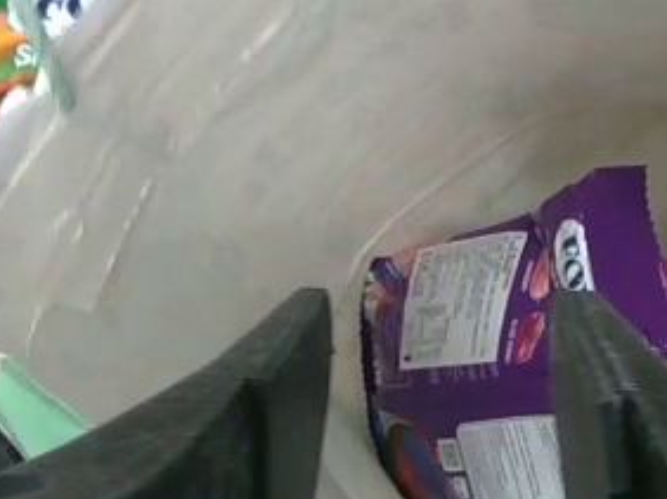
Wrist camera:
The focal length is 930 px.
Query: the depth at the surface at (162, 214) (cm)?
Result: 22 cm.
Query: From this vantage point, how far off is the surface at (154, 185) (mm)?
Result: 214 mm.
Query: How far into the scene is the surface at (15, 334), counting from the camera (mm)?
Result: 192 mm.
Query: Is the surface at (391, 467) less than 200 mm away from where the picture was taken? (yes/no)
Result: No.
